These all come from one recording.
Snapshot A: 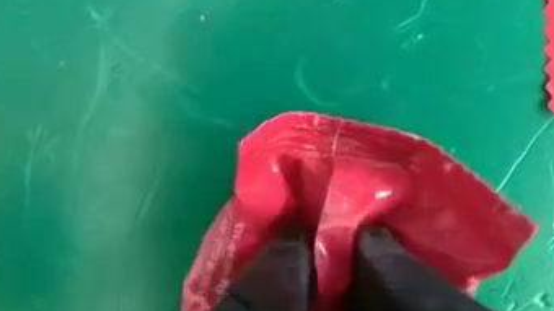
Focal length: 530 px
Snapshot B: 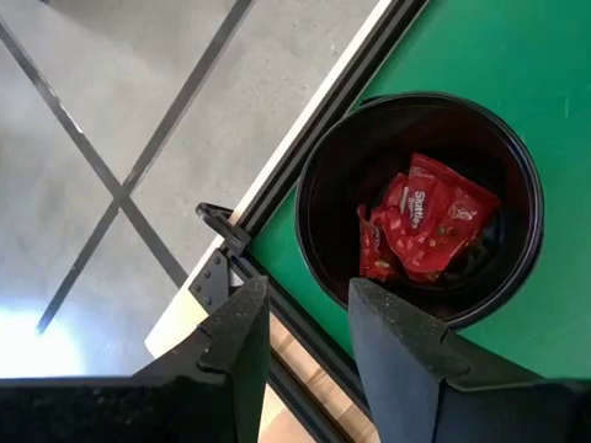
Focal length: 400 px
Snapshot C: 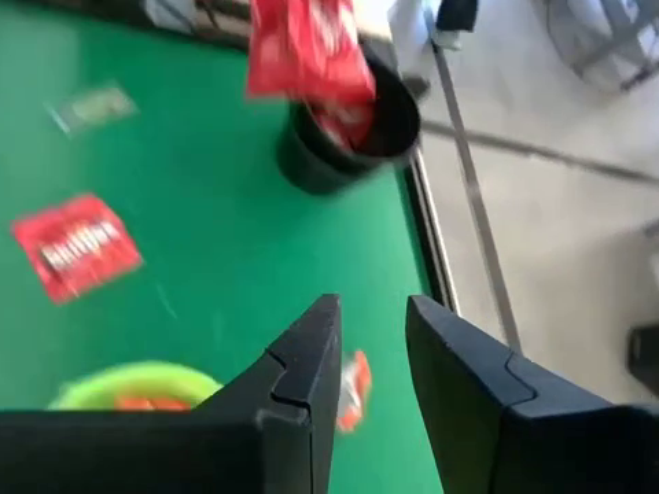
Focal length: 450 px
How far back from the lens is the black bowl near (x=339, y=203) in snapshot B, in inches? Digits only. 12.4
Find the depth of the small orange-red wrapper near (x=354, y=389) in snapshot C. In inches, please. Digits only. 17.6
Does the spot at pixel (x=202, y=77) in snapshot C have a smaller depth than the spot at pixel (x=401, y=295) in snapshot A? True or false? false
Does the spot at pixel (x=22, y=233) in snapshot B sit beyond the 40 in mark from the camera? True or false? true
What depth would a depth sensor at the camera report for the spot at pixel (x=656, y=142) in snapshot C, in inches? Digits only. 119.3
